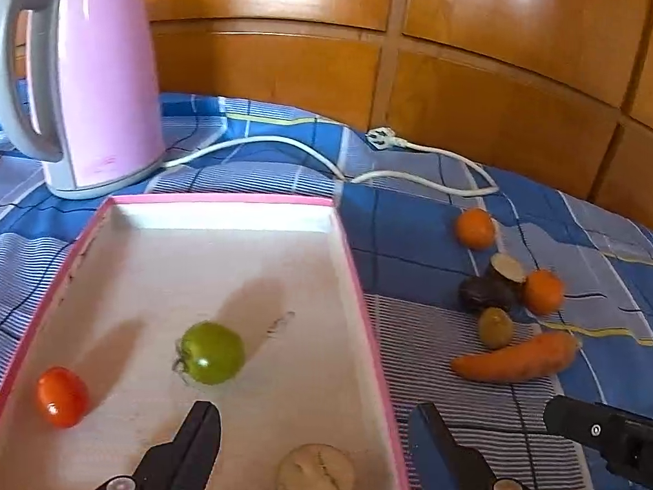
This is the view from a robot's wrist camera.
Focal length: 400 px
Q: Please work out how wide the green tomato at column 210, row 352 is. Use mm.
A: 34 mm.
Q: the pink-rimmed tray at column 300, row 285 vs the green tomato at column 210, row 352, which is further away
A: The pink-rimmed tray.
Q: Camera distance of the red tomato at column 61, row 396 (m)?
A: 0.158 m.
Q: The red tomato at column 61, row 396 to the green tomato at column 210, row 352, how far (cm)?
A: 7.8 cm.
